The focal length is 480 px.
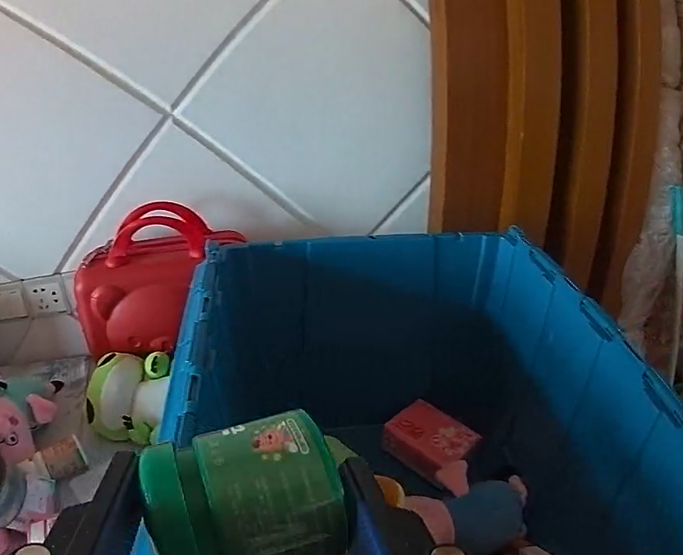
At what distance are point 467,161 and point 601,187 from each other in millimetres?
292

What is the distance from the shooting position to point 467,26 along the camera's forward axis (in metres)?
0.678

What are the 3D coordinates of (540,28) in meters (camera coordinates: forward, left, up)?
(0.661, -0.341, 0.405)

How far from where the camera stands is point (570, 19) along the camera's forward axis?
69.9cm

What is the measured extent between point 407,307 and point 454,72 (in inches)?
15.17

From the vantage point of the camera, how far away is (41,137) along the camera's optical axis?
68.2 cm

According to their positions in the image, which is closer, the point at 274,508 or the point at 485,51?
the point at 274,508

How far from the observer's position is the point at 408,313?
65.1cm

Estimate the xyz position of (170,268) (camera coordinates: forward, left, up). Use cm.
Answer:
(69.5, 25.6, 1.7)

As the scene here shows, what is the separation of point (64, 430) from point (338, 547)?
74.7cm

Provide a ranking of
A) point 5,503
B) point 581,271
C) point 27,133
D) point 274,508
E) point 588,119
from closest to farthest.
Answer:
1. point 274,508
2. point 5,503
3. point 27,133
4. point 588,119
5. point 581,271

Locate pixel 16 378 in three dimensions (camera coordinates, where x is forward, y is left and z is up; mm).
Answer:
(664, 545, -162)

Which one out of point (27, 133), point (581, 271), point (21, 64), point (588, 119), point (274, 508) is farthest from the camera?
point (581, 271)

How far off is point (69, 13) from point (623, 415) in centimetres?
90.8

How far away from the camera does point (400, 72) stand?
2.639 ft

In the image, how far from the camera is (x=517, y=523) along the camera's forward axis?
0.477 metres

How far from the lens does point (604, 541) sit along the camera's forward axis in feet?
1.185

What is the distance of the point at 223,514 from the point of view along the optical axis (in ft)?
0.295

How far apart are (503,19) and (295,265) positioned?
543 millimetres

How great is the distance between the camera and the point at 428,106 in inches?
33.27

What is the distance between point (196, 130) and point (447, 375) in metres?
0.560

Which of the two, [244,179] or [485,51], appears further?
[244,179]

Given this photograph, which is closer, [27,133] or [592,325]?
[592,325]
